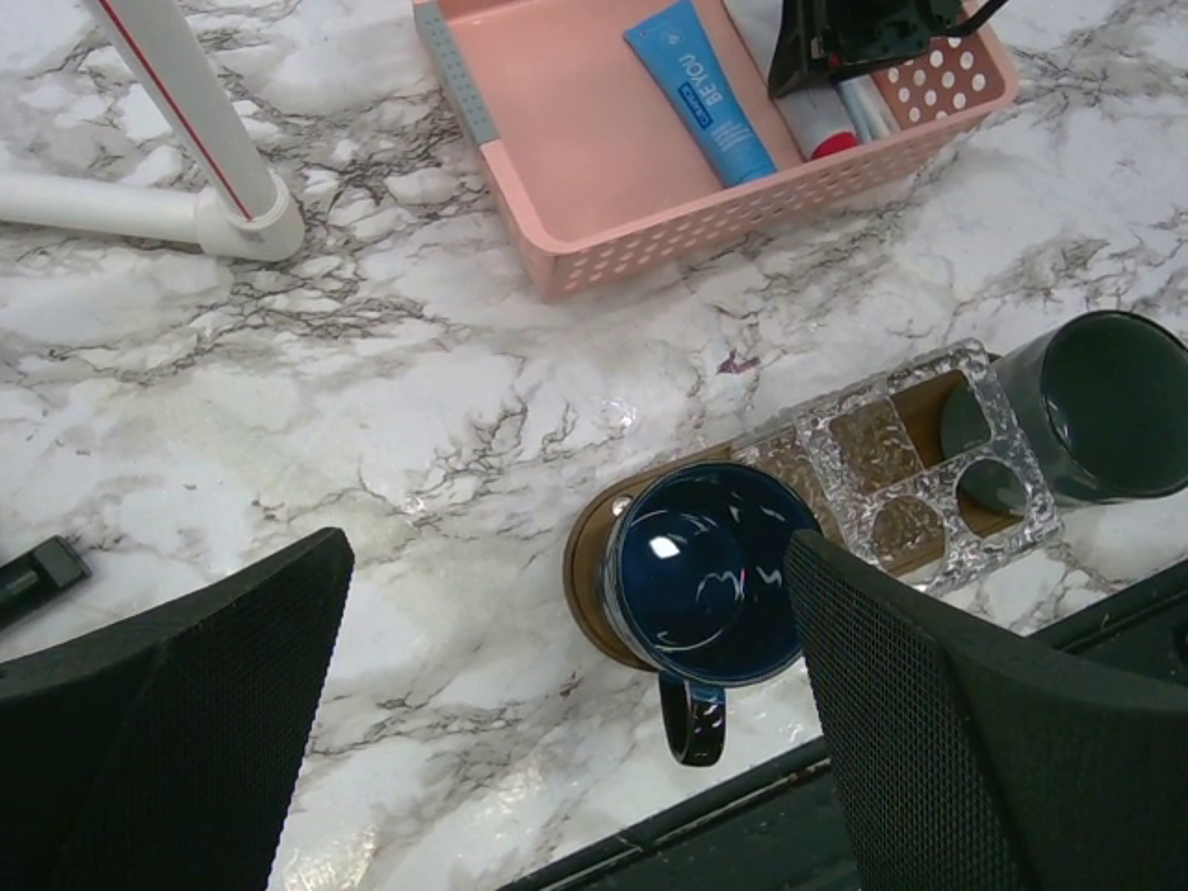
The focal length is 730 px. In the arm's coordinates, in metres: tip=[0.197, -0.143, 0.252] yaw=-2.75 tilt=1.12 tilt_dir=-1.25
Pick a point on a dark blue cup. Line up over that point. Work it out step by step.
Dark blue cup: at (713, 567)
Going straight down, the gripper lands at: (512, 598)
Gap right in the picture ≈ 0.097 m
Gap up in the picture ≈ 0.015 m
Picture right, in the arm's axes = (cos(yaw), sin(yaw)) = (cos(-2.75), sin(-2.75)) = (-0.924, -0.382)
Picture up, in the arm's axes = (-sin(yaw), cos(yaw)) = (0.382, -0.924)
Move = gap right × picture right + gap up × picture up = 0.097 × (-0.924, -0.382) + 0.015 × (0.382, -0.924) = (-0.084, -0.051) m
Target = tip + move = (0.197, -0.143) + (-0.084, -0.051) = (0.113, -0.194) m
Length of the move = √((-0.084)² + (-0.051)²) = 0.098 m
Lined up already (within 0.02 m)? 0.098 ≥ 0.02, so no
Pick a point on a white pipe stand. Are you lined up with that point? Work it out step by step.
White pipe stand: at (186, 130)
Going straight down, the gripper lands at: (512, 598)
Gap right in the picture ≈ -0.137 m
Gap up in the picture ≈ 0.170 m
Picture right, in the arm's axes = (cos(yaw), sin(yaw)) = (cos(-2.75), sin(-2.75)) = (-0.924, -0.382)
Picture up, in the arm's axes = (-sin(yaw), cos(yaw)) = (0.382, -0.924)
Move = gap right × picture right + gap up × picture up = -0.137 × (-0.924, -0.382) + 0.170 × (0.382, -0.924) = (0.192, -0.105) m
Target = tip + move = (0.197, -0.143) + (0.192, -0.105) = (0.389, -0.248) m
Length of the move = √(0.192² + (-0.105)²) = 0.219 m
Lined up (within 0.02 m)? 0.219 ≥ 0.02, so no
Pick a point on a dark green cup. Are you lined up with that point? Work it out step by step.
Dark green cup: at (1105, 405)
Going straight down, the gripper lands at: (512, 598)
Gap right in the picture ≈ 0.307 m
Gap up in the picture ≈ 0.101 m
Picture right, in the arm's axes = (cos(yaw), sin(yaw)) = (cos(-2.75), sin(-2.75)) = (-0.924, -0.382)
Picture up, in the arm's axes = (-sin(yaw), cos(yaw)) = (0.382, -0.924)
Move = gap right × picture right + gap up × picture up = 0.307 × (-0.924, -0.382) + 0.101 × (0.382, -0.924) = (-0.245, -0.211) m
Target = tip + move = (0.197, -0.143) + (-0.245, -0.211) = (-0.048, -0.354) m
Length of the move = √((-0.245)² + (-0.211)²) = 0.323 m
Lined up (within 0.02 m)? 0.323 ≥ 0.02, so no
